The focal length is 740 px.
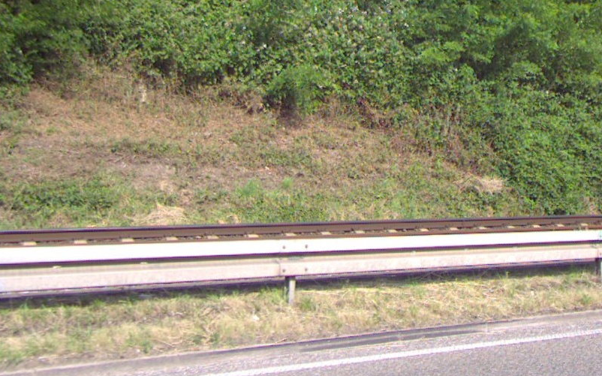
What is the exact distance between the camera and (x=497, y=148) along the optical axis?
18524 millimetres

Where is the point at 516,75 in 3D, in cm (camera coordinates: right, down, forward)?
(610, -306, 2076)

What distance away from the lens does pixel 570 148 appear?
19.4m

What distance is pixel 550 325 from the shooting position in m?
6.75

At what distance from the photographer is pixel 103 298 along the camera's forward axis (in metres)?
5.85

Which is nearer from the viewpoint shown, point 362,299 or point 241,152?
point 362,299

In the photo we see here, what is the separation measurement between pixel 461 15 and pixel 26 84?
10923 mm

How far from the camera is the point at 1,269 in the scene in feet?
17.7

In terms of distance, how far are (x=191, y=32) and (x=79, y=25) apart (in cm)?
262

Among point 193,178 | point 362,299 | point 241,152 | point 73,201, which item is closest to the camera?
point 362,299

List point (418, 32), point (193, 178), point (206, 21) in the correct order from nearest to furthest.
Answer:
point (193, 178) → point (206, 21) → point (418, 32)

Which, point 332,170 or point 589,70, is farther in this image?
point 589,70

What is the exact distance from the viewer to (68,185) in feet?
43.6

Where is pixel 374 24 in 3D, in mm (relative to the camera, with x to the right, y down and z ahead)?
(2030, -4285, 20079)

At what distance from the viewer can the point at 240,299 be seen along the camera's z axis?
20.8 ft

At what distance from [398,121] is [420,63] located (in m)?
1.64

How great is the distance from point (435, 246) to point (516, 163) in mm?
11285

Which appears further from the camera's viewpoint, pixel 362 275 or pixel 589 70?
pixel 589 70

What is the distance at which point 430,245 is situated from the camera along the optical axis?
7.25 metres

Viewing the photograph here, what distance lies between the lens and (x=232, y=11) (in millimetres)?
19719

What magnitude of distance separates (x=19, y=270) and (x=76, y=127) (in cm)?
1001

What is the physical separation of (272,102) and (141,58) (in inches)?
137

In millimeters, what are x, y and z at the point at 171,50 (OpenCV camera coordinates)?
(-3141, -3216, 18068)
